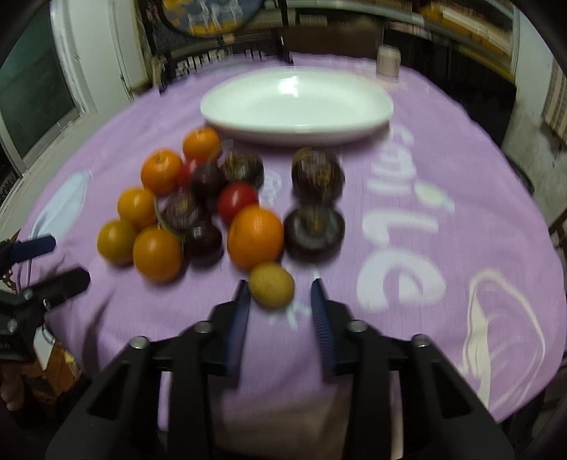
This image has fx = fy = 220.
1. Given a 1.7 centimetres finger opening, is the orange mandarin narrow enough? (Y/N)
N
2. If the robot picked up the red tomato at (236, 201), which way would it have to carry it in the image to reach the small yellow-brown fruit at (271, 285), down or up?
down
3. Express, in the camera's frame, the shift needed to bring the small yellow-brown fruit at (271, 285) to the location of the orange mandarin at (255, 237): left/right, up/down, forward/back. I need it in cm.
0.9 centimetres to the left, 2.4 centimetres up, 0.9 centimetres forward
